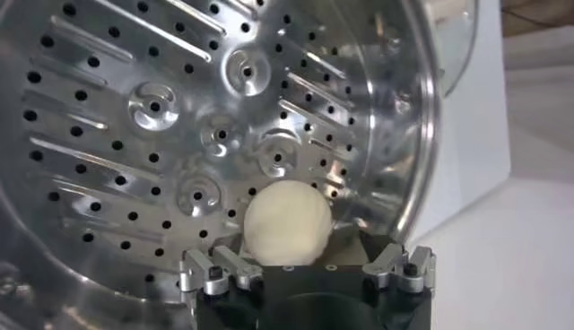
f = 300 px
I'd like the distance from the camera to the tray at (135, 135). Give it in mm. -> From where the picture was taken, the tray at (135, 135) is about 207 mm away.
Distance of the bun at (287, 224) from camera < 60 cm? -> yes
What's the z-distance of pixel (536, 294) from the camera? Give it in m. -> The camera sees pixel (536, 294) at a depth of 0.409 m.
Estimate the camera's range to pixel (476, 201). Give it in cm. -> Pixel (476, 201) is at a depth of 59.9 cm.
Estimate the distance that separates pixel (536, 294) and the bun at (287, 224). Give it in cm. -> The real-world distance between pixel (536, 294) and the bun at (287, 224) is approximately 40.7 cm.
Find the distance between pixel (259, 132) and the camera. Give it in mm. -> From where the picture was taken, pixel (259, 132) is about 242 mm away.
